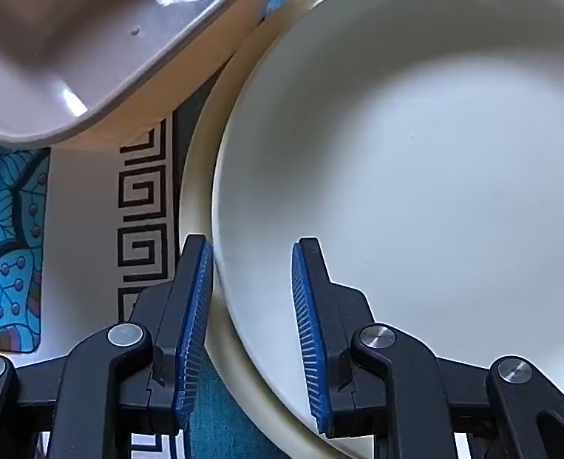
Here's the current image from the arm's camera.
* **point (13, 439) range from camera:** 6.2 cm
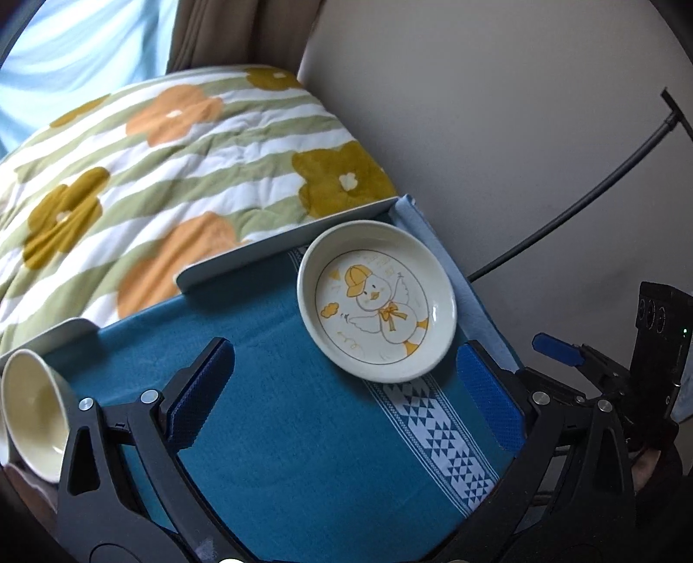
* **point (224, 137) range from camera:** 58.1 cm
